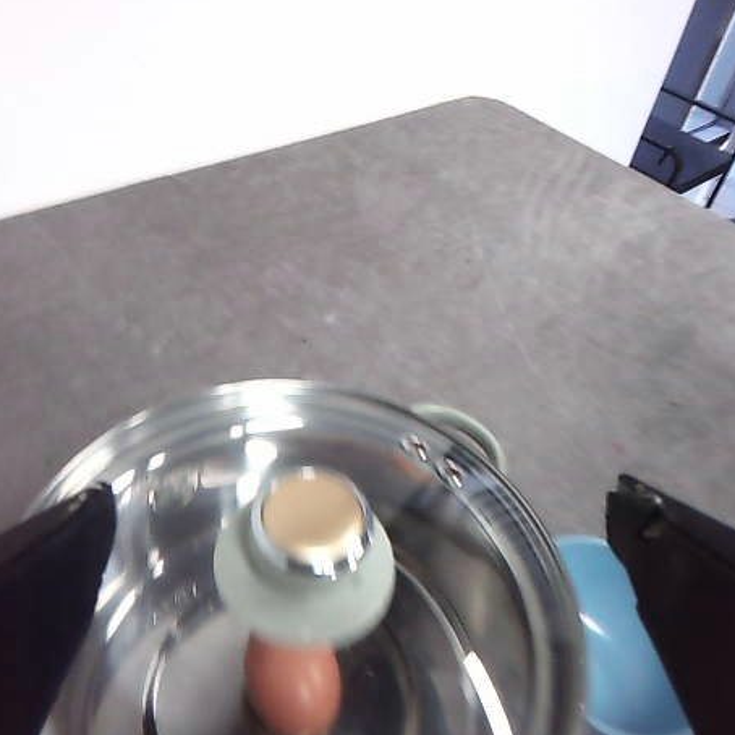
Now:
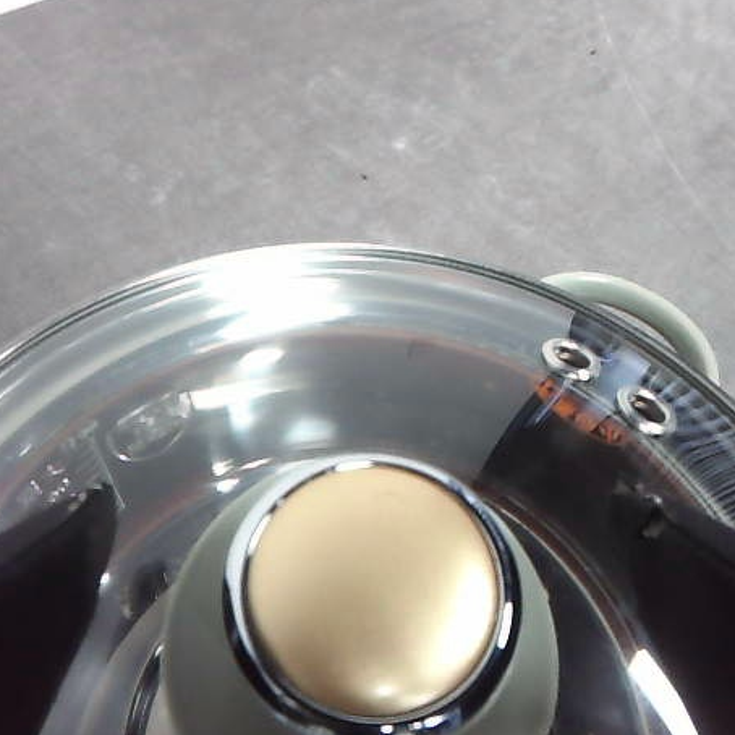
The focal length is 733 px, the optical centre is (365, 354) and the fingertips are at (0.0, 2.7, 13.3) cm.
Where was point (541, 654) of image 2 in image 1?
[384, 557]
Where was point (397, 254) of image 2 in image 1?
[326, 390]
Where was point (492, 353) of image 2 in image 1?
[378, 446]
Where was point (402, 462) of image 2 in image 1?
[330, 477]
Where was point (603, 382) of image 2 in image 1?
[431, 458]
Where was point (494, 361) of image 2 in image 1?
[379, 450]
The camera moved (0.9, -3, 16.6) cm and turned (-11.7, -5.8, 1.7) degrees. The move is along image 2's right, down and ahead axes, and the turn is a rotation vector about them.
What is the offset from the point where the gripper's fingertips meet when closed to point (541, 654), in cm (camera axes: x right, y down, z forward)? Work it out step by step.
Match in image 1: (384, 557)
Lens distortion: small
With the camera's turn undone = (384, 557) rotated by (11.7, 5.8, -1.7) degrees = (461, 402)
Shift in y = 402 - 654 = -252 px
Pixels from centre = 402 - 354 = 48 px
Depth = (focal length * move down - pixels from centre * move ahead) / shift = (733 * (-3) - 48 * 16.6) / (-252) = (-2199 - 796.8) / (-252) = -2995.8 / (-252) = 11.9 cm
Right of the camera = (x - centre x) * depth / focal length = (541 - 365) * 11.9 / 733 = 2.9 cm
Down from the camera = (y - centre y) * depth / focal length = (654 - 354) * 11.9 / 733 = 4.9 cm
Offset = (right, down, depth) - fingertips = (2.9, 4.9, 11.9) - (0.0, 2.7, 13.3) = (2.9, 2.2, -1.4) cm
If I closed now, would that point be between the fingertips? maybe
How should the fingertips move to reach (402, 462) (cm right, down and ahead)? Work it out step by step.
Match in image 1: (330, 477)
Lens distortion: small
With the camera's turn undone = (330, 477) rotated by (11.7, 5.8, -1.7) degrees = (406, 326)
Shift in y = 326 - 462 = -136 px
Pixels from centre = 326 - 354 = -28 px
Depth = (focal length * move down - pixels from centre * move ahead) / shift = (733 * (-3) - (-28) * 16.6) / (-136) = (-2199 - (-464.8)) / (-136) = -1734.2 / (-136) = 12.8 cm
Right of the camera = (x - centre x) * depth / focal length = (402 - 365) * 12.8 / 733 = 0.6 cm
Down from the camera = (y - centre y) * depth / focal length = (462 - 354) * 12.8 / 733 = 1.9 cm
Offset = (right, down, depth) - fingertips = (0.6, 1.9, 12.8) - (0.0, 2.7, 13.3) = (0.6, -0.8, -0.5) cm
If I closed now, would that point be between the fingertips? yes
